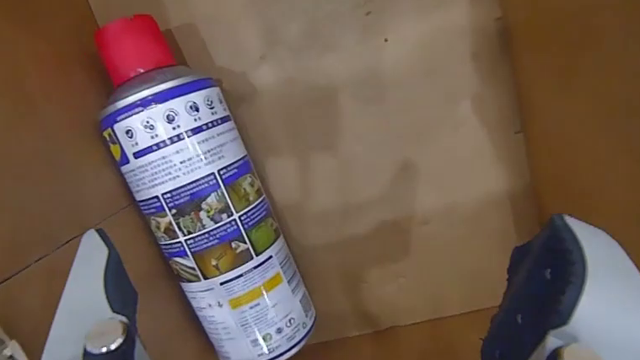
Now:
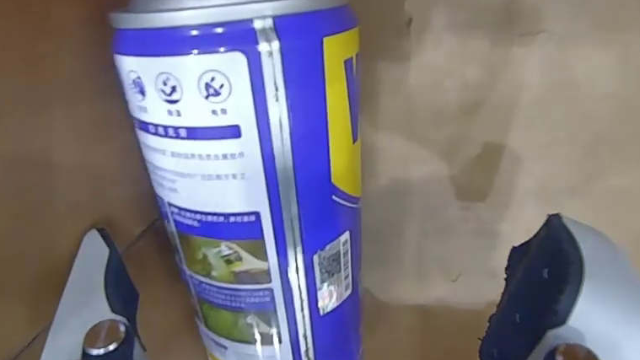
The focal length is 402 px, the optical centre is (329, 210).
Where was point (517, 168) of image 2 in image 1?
[355, 124]
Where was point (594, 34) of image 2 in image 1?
[365, 40]
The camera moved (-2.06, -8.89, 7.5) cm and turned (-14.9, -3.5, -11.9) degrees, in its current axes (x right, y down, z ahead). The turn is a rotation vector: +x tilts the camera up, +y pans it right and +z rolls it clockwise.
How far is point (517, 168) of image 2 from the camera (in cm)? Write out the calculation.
Same point in image 1: (355, 124)
Lens distortion: small
With the camera's turn undone = (355, 124) rotated by (14.9, 3.5, 11.9) degrees = (414, 16)
Parallax in y = 16 − 168 = -152 px
Pixels from centre = 16 − 210 = -194 px
Depth = (focal length × move down − pixels from centre × move ahead) / parallax = (402 × (-8.89) − (-194) × 7.5) / (-152) = (-3573.78 − (-1455)) / (-152) = -2118.78 / (-152) = 13.9 cm
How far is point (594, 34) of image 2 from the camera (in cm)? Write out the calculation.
Same point in image 1: (365, 40)
Lens distortion: too large to triangulate
Depth by eye ≈ 11.4 cm
